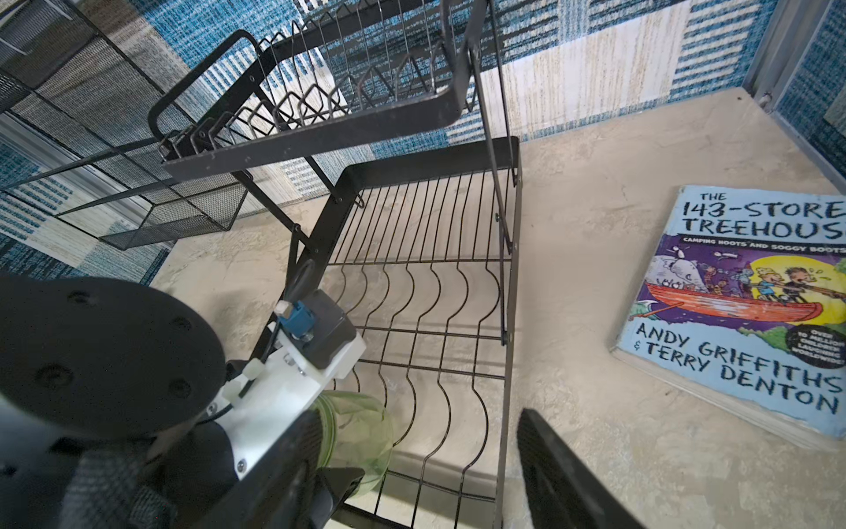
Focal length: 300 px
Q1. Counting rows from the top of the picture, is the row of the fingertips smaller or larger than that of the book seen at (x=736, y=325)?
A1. Larger.

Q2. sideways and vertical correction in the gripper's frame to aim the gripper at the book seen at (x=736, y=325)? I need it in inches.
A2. 10.0 in to the right; 2.4 in down.

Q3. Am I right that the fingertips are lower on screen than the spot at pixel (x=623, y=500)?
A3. No.

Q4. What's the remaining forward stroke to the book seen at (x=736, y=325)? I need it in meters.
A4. Approx. 0.132 m.

